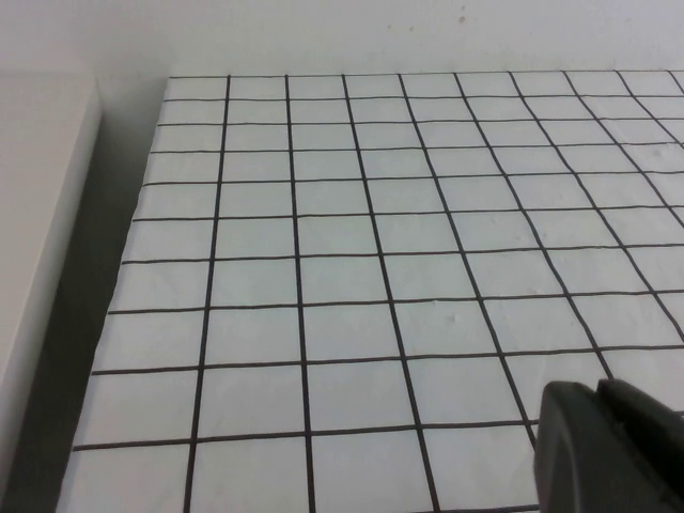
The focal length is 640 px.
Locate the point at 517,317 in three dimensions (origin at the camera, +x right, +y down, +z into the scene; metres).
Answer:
(0.090, 0.027, 0.325)

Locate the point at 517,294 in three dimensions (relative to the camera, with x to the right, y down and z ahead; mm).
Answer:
(94, 15, 337)

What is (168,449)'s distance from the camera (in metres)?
0.26

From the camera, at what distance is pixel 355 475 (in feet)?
0.84

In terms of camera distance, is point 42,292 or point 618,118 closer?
point 42,292

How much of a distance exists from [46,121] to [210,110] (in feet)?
0.35

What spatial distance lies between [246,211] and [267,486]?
175 mm

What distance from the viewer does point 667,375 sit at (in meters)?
0.30

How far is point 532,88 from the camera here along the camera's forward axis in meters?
0.51

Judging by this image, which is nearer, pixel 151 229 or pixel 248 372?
pixel 248 372

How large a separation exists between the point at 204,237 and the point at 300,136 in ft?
0.39

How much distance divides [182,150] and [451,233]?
183 millimetres

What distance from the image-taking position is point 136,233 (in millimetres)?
358

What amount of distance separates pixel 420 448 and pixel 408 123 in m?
0.26

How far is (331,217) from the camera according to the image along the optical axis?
37.7 cm

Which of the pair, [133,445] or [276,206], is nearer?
[133,445]

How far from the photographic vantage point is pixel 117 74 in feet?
1.60

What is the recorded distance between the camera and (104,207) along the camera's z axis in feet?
1.84

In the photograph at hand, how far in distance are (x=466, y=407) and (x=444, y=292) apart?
0.07 m

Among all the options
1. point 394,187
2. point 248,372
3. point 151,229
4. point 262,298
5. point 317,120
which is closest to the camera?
point 248,372

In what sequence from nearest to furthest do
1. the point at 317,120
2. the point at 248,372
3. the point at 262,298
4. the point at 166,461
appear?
the point at 166,461, the point at 248,372, the point at 262,298, the point at 317,120

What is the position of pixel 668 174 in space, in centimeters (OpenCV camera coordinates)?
(21.7, -5.9, 42.8)

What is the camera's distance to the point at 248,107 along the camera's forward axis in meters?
0.47
